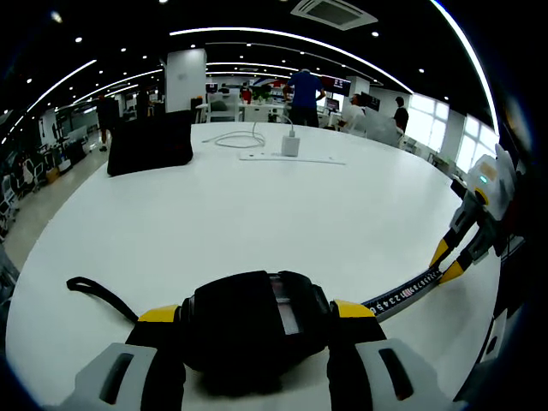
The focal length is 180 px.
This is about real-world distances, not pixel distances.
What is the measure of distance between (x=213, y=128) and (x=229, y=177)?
0.514 m

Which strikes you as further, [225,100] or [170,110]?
[170,110]

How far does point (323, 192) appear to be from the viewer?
31.9 cm

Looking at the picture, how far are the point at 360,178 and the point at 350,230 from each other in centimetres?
23.3

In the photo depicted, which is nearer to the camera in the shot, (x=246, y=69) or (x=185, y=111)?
(x=185, y=111)

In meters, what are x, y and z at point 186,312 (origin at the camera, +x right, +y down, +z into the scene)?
(-0.041, 0.051, 0.082)

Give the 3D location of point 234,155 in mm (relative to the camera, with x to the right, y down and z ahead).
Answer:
(-73, -157, 436)

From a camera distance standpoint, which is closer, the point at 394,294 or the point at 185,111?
the point at 394,294

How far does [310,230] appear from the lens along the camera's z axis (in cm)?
23.2

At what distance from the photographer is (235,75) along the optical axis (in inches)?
187.83

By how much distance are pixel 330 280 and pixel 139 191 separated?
1.113 ft

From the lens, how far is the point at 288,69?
15.497 ft

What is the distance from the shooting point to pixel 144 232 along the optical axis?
20.3 centimetres

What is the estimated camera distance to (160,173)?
342 mm

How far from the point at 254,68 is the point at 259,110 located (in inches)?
143.13

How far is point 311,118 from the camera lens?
266.3 cm

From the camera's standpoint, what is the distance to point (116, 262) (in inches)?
6.27

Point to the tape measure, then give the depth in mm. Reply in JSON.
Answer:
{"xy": [258, 329], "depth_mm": 59}
